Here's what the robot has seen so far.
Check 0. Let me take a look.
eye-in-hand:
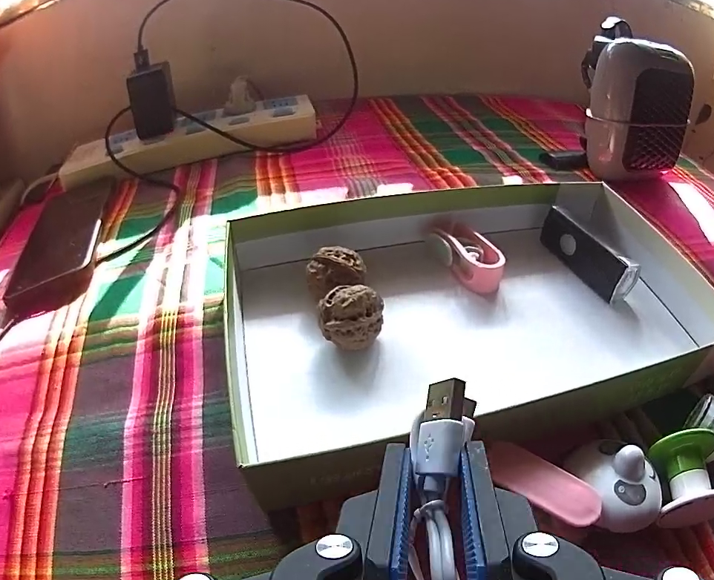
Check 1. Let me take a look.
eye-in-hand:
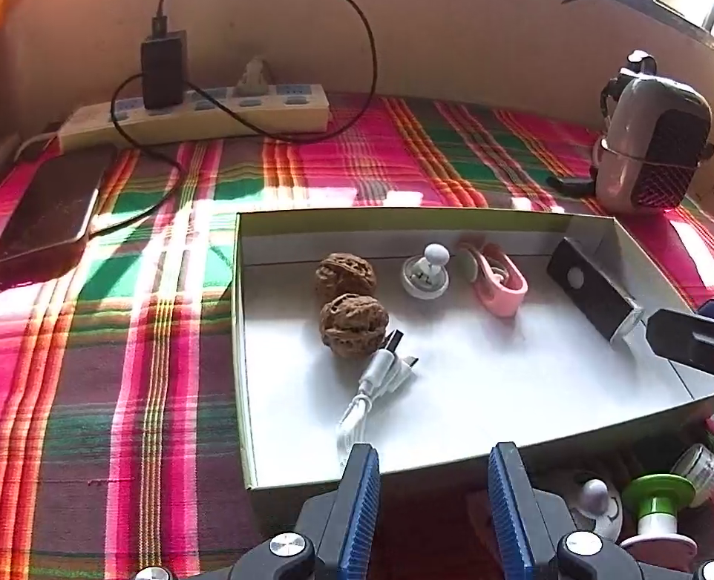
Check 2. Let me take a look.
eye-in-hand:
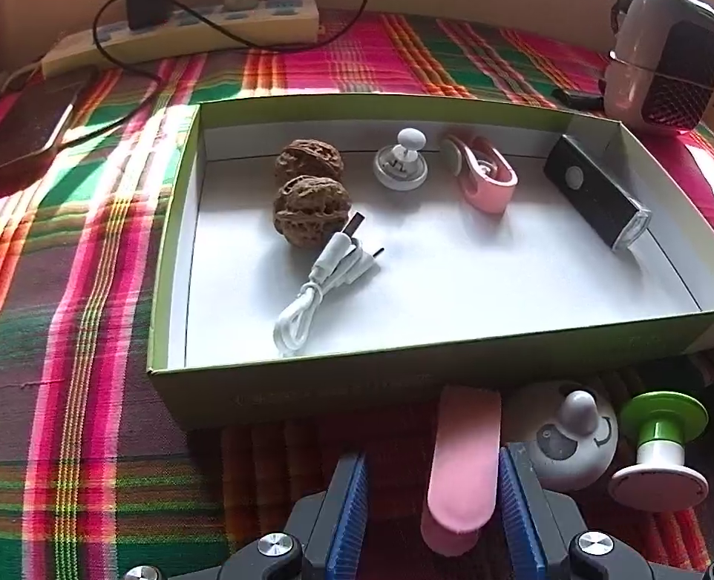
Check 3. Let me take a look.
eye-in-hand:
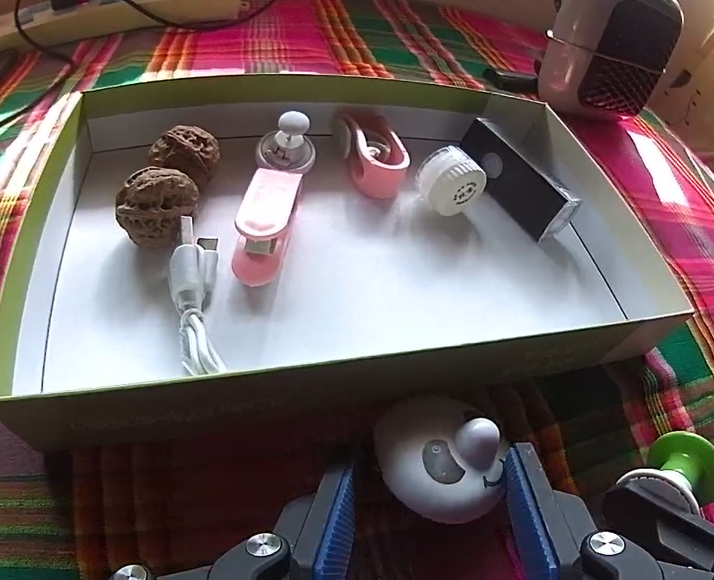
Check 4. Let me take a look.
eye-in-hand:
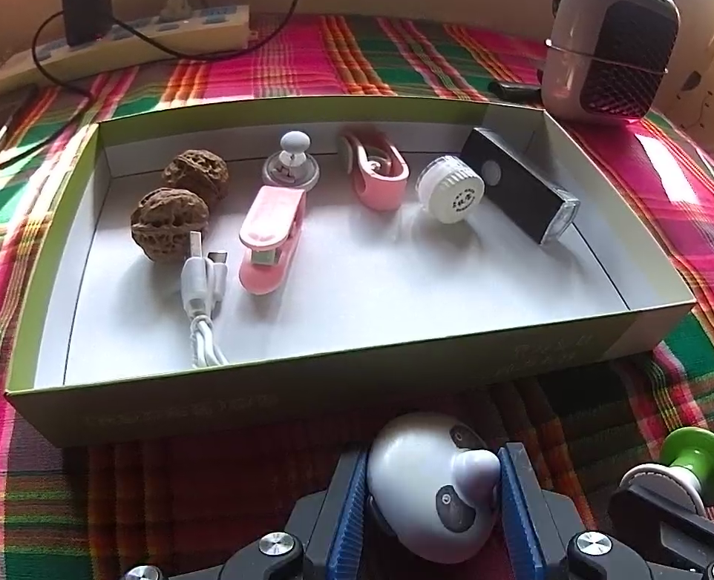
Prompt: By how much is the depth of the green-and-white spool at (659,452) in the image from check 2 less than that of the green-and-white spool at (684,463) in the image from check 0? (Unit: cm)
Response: 2.1 centimetres

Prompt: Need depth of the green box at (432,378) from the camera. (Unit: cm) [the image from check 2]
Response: 13.1 centimetres

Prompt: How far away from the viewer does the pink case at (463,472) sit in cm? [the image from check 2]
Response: 11.1 centimetres

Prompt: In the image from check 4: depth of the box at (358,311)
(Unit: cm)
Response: 16.9 centimetres

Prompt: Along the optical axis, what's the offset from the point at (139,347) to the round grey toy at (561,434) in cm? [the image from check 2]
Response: -3.5 centimetres

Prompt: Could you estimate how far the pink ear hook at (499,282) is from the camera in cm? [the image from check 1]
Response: 23.7 centimetres

